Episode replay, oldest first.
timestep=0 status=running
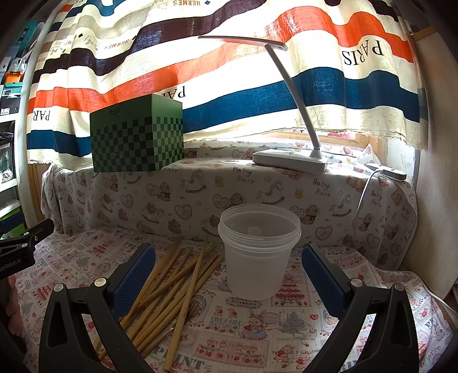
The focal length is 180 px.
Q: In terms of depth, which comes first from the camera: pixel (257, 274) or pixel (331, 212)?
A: pixel (257, 274)
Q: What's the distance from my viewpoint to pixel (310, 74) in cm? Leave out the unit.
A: 21.5
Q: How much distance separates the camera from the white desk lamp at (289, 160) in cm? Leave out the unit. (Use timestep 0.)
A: 26.7
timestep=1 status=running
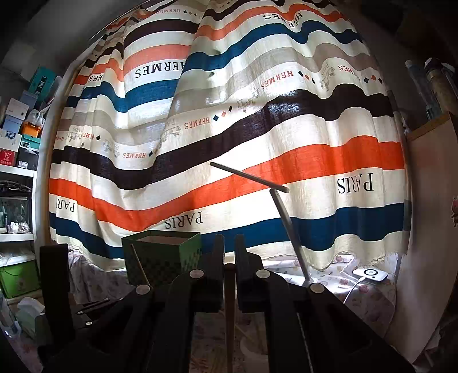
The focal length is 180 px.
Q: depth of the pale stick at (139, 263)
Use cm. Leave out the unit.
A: 36.0
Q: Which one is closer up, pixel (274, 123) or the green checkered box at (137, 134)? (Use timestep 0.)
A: green checkered box at (137, 134)
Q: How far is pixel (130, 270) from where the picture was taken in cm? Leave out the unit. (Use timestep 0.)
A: 7.1
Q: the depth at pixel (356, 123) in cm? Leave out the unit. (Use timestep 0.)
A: 25.8
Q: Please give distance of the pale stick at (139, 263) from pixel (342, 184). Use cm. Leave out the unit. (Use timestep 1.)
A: 51.3
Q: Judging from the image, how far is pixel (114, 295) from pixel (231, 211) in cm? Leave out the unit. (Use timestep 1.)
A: 47.8
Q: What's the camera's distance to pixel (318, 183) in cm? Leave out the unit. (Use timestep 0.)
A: 26.1
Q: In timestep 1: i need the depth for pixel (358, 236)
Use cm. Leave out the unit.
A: 29.5
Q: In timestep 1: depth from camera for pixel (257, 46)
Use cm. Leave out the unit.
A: 35.5
